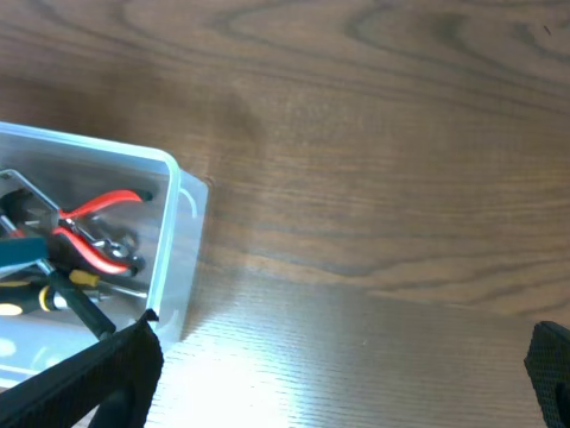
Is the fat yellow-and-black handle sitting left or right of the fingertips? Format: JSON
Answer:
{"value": "left"}
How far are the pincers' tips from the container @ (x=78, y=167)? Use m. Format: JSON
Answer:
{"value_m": 0.397}
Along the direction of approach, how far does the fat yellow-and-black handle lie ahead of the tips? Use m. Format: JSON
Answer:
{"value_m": 0.205}
